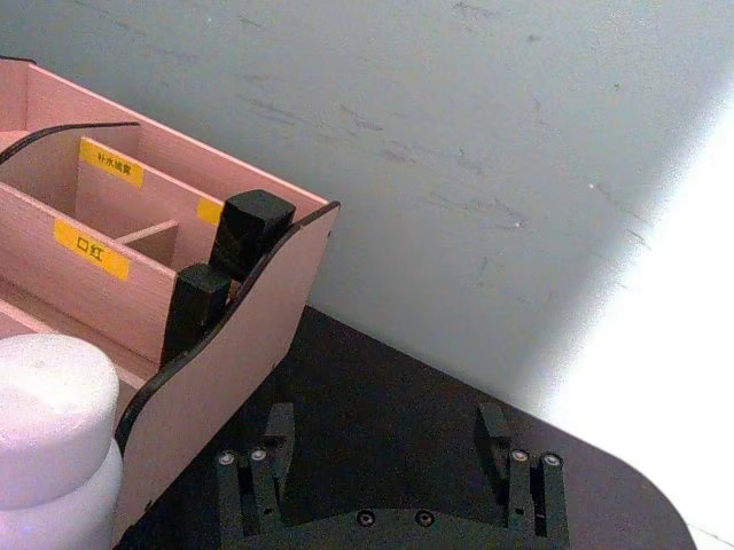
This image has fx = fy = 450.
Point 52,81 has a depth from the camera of 0.345 metres.
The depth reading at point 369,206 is 0.411 metres.
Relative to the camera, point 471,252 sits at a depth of 0.400 metres.
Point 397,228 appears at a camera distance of 0.411 metres.
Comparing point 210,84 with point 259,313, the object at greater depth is point 210,84.
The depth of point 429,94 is 0.364 metres.
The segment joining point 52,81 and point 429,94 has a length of 0.294 metres.
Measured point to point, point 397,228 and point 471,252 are 0.070 metres apart.
